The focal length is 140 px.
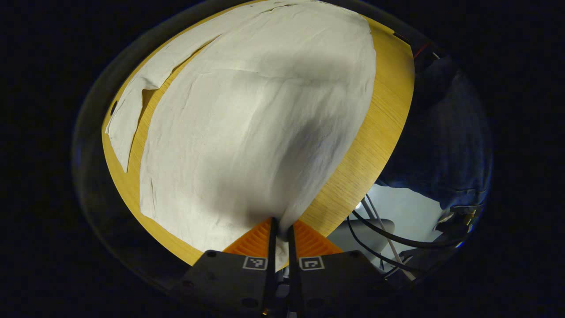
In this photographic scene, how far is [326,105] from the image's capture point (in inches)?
4.34

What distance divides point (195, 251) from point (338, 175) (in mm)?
256

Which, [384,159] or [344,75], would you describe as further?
[384,159]

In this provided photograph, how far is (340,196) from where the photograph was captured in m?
0.142

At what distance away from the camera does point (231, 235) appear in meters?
0.132

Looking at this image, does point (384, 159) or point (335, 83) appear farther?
point (384, 159)

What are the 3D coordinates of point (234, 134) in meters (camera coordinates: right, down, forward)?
(-0.042, -0.027, 0.117)

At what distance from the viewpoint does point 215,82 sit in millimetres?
110

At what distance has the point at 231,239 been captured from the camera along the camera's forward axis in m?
0.132

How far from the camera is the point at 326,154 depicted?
0.388 feet

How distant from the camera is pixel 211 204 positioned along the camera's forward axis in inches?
4.98

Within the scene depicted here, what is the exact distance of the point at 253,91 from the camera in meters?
0.112

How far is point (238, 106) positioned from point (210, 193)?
0.325 feet

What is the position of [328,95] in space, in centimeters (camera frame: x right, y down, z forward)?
(4.1, -6.8, 11.0)

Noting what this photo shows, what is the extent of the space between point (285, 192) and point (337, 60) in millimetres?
168

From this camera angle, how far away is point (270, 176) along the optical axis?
12.0 cm

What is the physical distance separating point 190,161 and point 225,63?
126mm

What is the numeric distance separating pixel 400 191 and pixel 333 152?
1180 millimetres

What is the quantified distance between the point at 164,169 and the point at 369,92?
0.248 meters

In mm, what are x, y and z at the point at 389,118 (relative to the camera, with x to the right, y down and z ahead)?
(133, -62, 131)

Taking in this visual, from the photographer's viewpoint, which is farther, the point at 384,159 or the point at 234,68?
the point at 384,159
